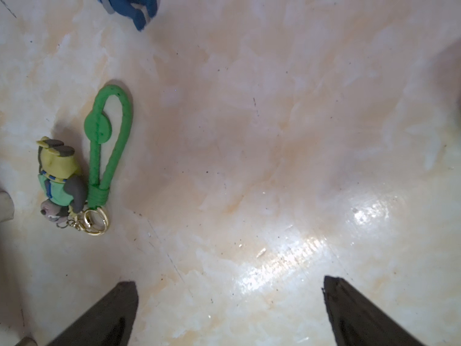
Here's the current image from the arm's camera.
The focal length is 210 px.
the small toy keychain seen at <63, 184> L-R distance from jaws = left by 129mm
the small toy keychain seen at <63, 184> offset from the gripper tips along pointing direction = 76mm
